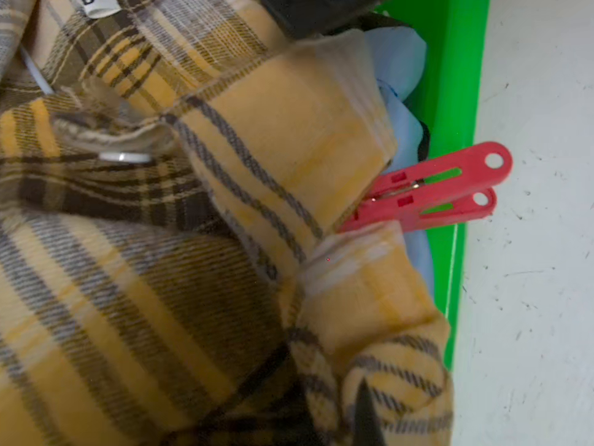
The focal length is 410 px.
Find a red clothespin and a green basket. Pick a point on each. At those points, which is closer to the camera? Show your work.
Red clothespin: pixel (433, 186), depth ≈ 12.3 cm
Green basket: pixel (467, 58), depth ≈ 16.8 cm
Compare the depths: 12.3 < 16.8
Answer: red clothespin
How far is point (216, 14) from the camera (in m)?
0.171
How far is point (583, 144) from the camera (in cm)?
23.0
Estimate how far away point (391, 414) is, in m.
0.087
